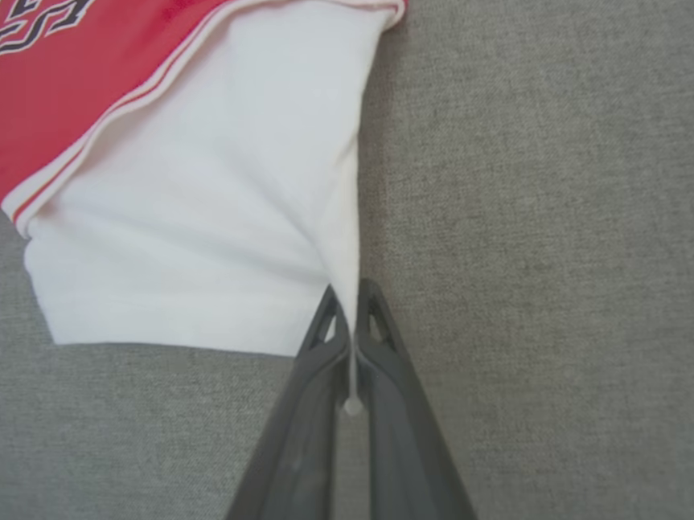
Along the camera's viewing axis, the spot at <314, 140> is 0.114 m out.
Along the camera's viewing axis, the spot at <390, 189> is 0.118 m out.
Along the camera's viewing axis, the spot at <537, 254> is 0.104 m out.
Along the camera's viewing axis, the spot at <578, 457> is 0.099 m out.
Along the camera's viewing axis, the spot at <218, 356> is 0.123 m out.
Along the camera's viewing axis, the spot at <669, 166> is 0.100 m out.
